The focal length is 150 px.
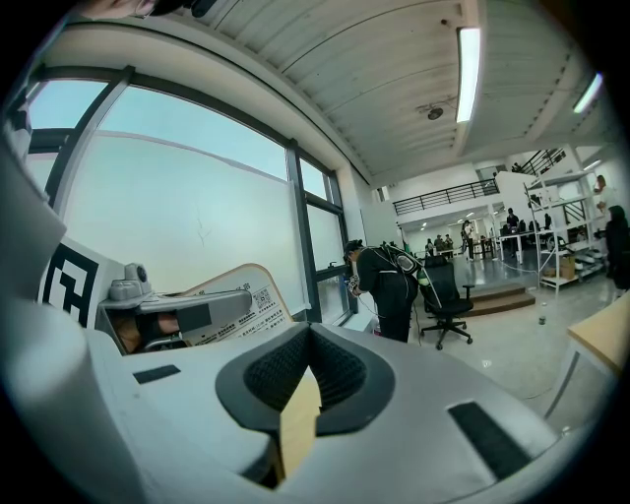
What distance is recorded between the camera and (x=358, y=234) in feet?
6.404

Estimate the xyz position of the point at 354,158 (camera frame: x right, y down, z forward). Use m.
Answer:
(0.698, -1.493, 2.115)

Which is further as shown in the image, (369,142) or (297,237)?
(369,142)

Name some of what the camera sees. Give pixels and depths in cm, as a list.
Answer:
- flat cream panel (254, 280): 15.7 cm

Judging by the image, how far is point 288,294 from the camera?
1.194 m

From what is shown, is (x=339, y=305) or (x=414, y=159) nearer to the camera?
(x=339, y=305)

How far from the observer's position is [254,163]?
1.126 metres

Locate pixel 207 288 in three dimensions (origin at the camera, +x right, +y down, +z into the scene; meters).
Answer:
(-0.107, 0.038, 0.132)

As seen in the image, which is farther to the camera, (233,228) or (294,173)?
(294,173)

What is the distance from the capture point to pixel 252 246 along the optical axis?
3.279 feet

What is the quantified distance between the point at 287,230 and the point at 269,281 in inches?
46.17

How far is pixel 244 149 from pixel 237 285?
1.378 m

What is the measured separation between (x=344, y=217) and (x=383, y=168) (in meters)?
1.664

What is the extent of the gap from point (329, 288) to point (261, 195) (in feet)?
4.159

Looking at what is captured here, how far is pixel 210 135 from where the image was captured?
80.7 centimetres

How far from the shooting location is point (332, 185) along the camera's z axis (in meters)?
2.174

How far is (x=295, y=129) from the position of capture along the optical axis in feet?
4.279

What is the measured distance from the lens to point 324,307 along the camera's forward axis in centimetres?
161.7
